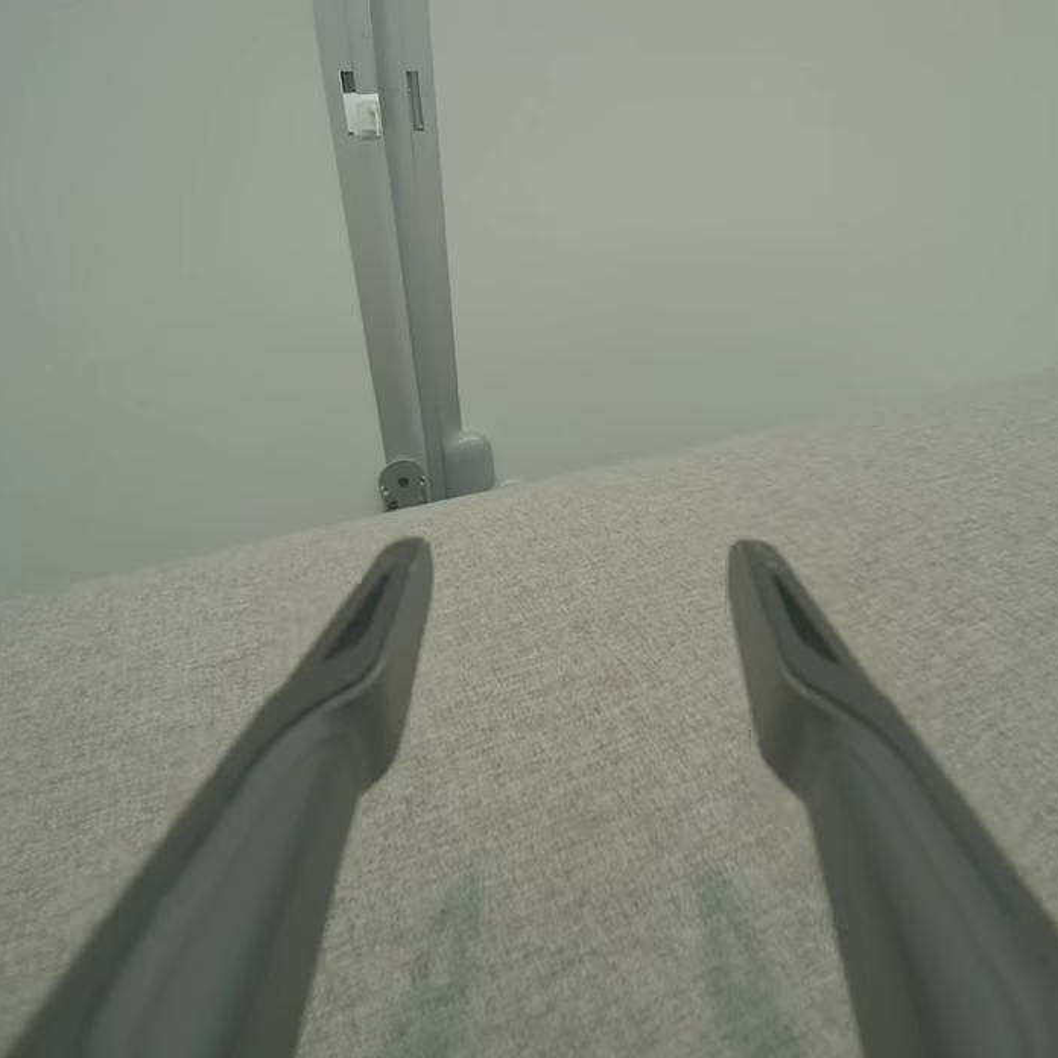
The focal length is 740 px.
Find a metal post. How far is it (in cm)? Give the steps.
Position in the image: (399, 259)
Edges: (351, 255), (448, 241)
Size in the image = √((448 − 351)² + (255 − 241)²) = 98 px
True size ≈ 6.9 cm
Distance = focal length × true size ÷ size in the image = 740 × 6.9 ÷ 98 = 52.1 cm
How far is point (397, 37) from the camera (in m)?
0.457
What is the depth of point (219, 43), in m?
0.412
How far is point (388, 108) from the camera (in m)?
0.476
